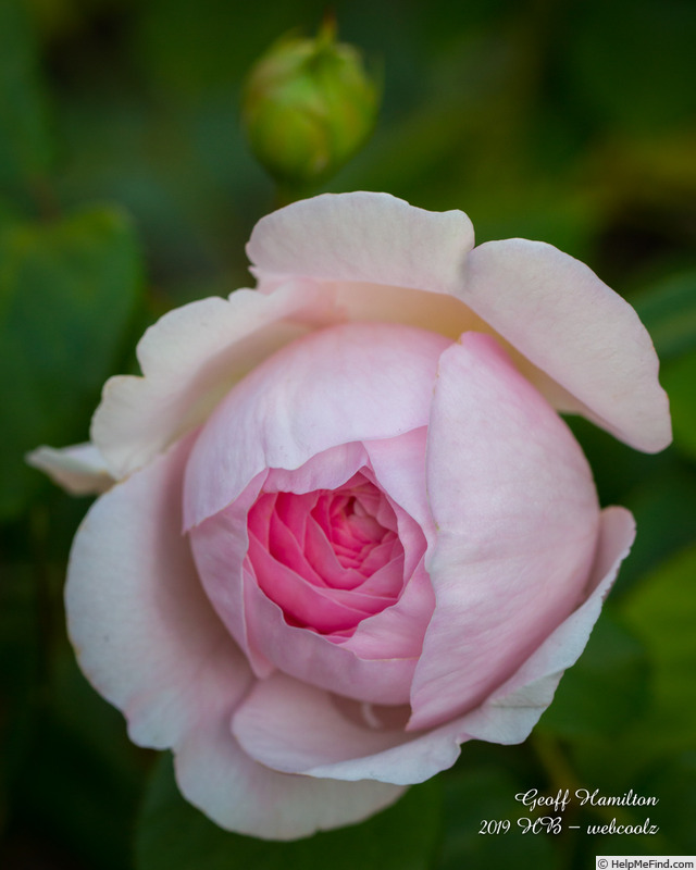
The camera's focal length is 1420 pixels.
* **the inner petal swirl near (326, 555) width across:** 0.018 m
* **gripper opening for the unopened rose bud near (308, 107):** 0.018 m
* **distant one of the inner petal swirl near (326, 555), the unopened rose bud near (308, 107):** the unopened rose bud
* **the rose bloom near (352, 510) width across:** 0.071 m
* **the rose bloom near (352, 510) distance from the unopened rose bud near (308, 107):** 0.063 m
